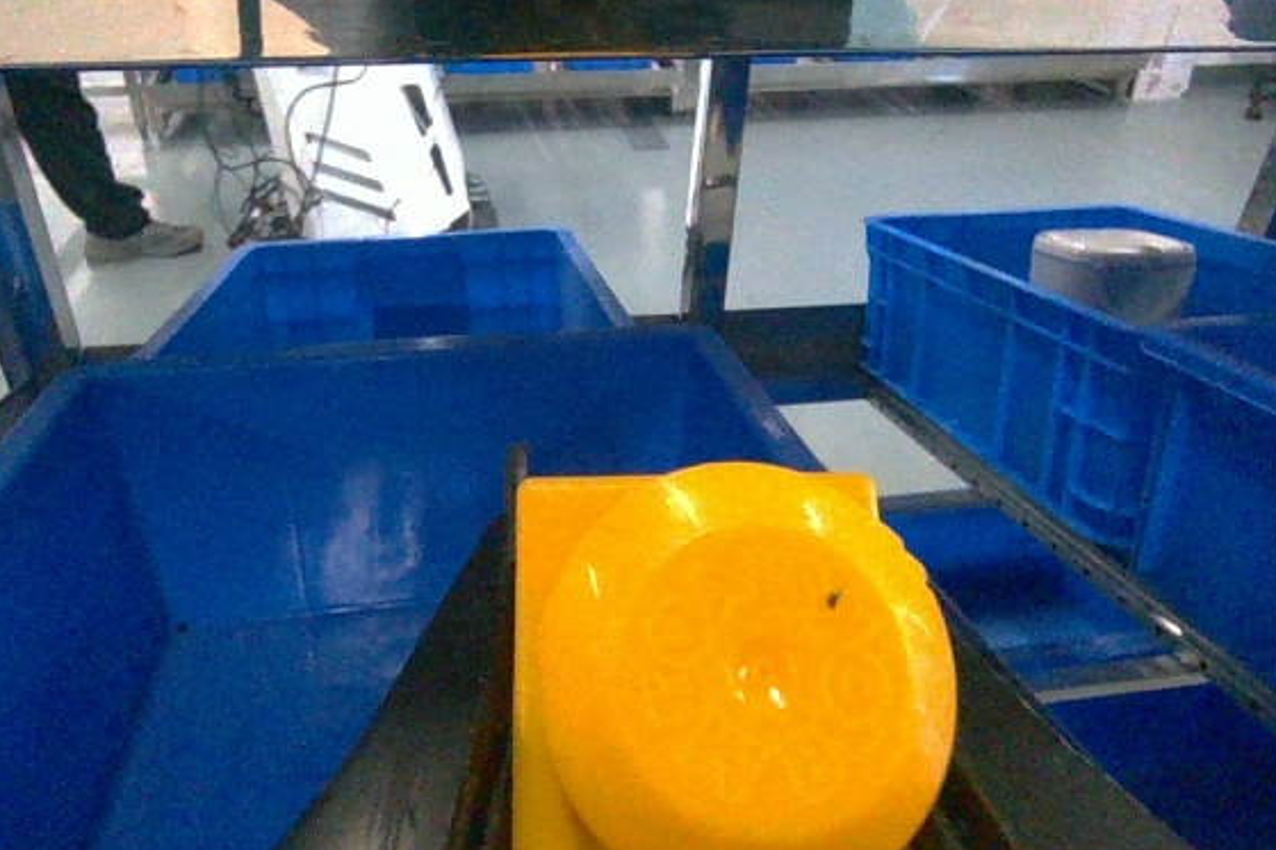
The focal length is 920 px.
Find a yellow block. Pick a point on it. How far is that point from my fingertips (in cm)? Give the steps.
Where the fingertips would meet: pixel (661, 554), depth: about 10.0 cm
Yellow block: pixel (730, 680), depth: about 6.2 cm
Forward = object depth - fingertip depth = 6.2 - 10.0 = -3.8 cm
Right of the fingertips: about 0.1 cm
Down from the fingertips: about 0.0 cm
Distance = sqrt(forward^2 + right^2 + down^2) = sqrt((-3.8)^2 + 0.1^2 + 0.0^2) = 3.8 cm
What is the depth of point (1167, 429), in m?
0.58
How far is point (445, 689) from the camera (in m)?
0.07
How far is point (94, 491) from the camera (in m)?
0.49
